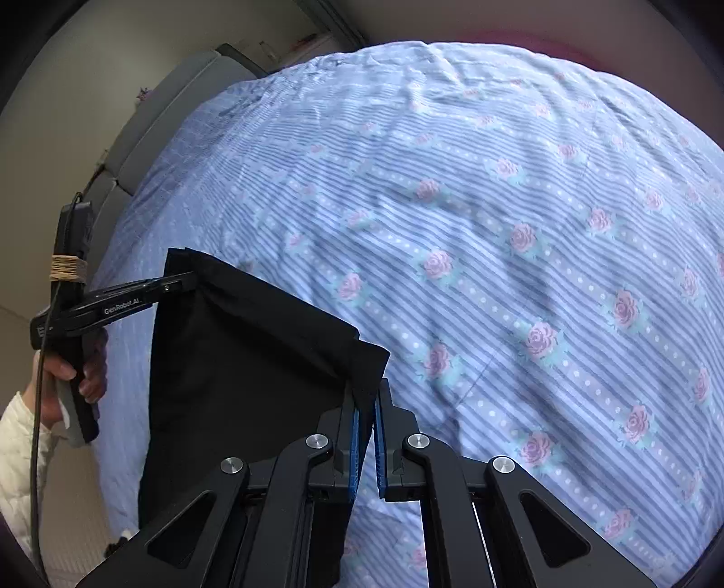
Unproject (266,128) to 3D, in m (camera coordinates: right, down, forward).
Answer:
(-0.194, -0.361, 0.440)

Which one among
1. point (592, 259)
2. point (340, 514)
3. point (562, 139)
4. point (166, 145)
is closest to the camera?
point (340, 514)

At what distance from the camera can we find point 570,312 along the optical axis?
5.38 inches

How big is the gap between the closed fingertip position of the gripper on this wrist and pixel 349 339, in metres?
0.026

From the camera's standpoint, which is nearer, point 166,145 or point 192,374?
point 192,374

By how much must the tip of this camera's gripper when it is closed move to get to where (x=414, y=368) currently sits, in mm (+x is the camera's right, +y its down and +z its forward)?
(31, 1, 47)

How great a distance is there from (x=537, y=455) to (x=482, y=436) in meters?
0.038

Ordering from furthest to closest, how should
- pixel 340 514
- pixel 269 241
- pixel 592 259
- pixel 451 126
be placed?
pixel 269 241 → pixel 451 126 → pixel 592 259 → pixel 340 514

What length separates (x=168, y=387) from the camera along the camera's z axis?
236 mm

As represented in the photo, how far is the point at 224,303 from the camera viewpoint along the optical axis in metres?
0.211

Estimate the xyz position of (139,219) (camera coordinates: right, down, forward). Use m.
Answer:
(-0.913, -0.371, 0.804)

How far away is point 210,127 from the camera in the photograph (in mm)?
770

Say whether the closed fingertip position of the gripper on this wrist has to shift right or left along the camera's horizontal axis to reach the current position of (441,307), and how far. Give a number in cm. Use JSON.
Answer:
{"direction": "right", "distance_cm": 4.9}

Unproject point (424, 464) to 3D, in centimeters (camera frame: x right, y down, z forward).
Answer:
(1.6, 4.2, 6.6)

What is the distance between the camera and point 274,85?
60.8 cm

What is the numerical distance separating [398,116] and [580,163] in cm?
20.6

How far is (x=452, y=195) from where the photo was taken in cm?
20.0

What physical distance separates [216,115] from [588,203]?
1.233 meters

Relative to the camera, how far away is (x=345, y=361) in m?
0.135

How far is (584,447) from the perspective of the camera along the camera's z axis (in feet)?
0.356

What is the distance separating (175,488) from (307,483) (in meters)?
0.315

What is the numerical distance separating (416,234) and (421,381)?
10.9 cm

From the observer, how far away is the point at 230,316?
0.206 meters

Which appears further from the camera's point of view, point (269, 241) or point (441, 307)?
point (269, 241)

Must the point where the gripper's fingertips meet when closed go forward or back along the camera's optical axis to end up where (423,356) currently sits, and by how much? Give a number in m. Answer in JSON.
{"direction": "forward", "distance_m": 0.046}

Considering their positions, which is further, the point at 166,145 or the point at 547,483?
the point at 166,145

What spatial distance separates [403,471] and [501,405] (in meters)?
0.106
